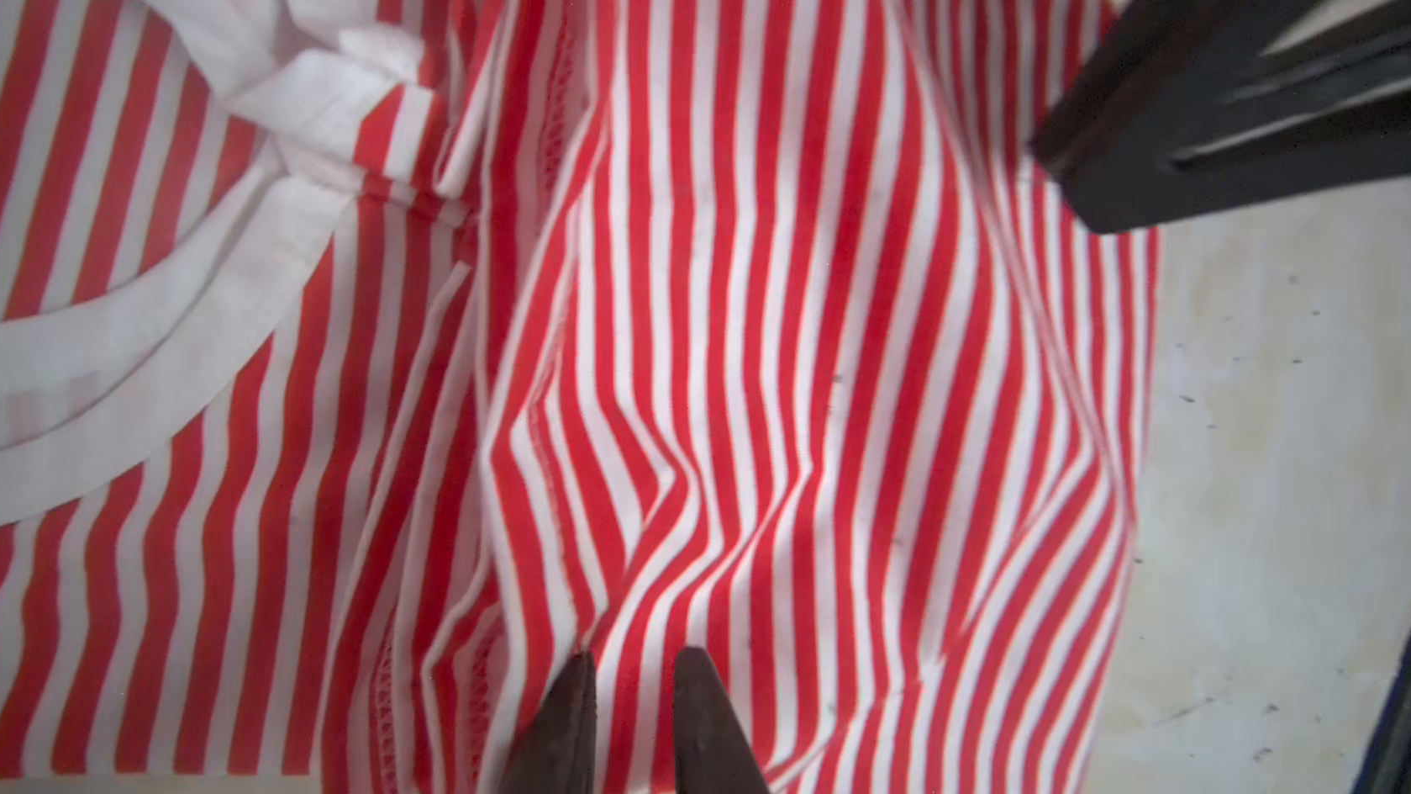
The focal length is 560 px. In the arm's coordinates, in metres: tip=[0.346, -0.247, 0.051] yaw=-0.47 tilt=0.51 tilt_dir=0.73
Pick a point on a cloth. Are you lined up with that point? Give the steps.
Cloth: pixel (634, 336)
Spot straight below the gripper: (602, 651)
Offset right in the image: about 0.006 m
Offset up in the image: about 0.058 m
Image right, in the arm's axes = (cos(yaw), sin(yaw)) = (cos(-0.47), sin(-0.47)) = (0.892, -0.453)
Image up, in the arm's axes = (-sin(yaw), cos(yaw)) = (0.453, 0.892)
Move = offset right * image right + offset up * image up = 0.006 * (0.892, -0.453) + 0.058 * (0.453, 0.892) = (0.032, 0.049) m
New position = tip + move = (0.346, -0.247) + (0.032, 0.049) = (0.378, -0.198) m
Length of the move = sqrt(0.032^2 + 0.049^2) = 0.059 m
Lined up (within 0.02 m)? 0.059 >= 0.02, so no
